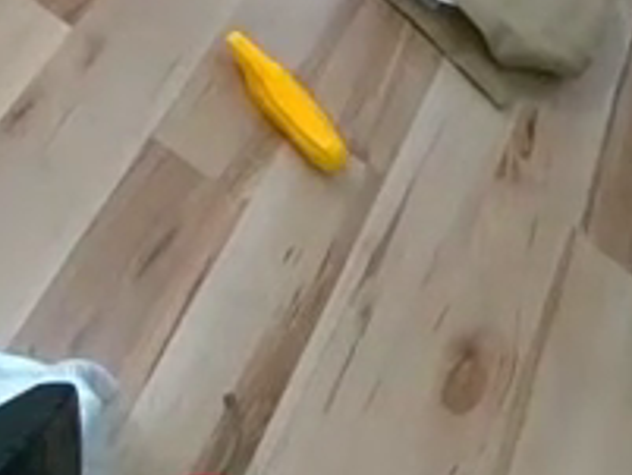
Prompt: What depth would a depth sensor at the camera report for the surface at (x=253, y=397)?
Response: approximately 13.9 in

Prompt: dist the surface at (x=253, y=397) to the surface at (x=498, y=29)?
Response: approximately 8.4 in

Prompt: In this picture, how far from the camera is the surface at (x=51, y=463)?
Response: approximately 3.7 in

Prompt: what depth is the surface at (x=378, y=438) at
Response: approximately 14.7 in

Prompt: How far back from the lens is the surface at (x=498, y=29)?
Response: approximately 18.3 in

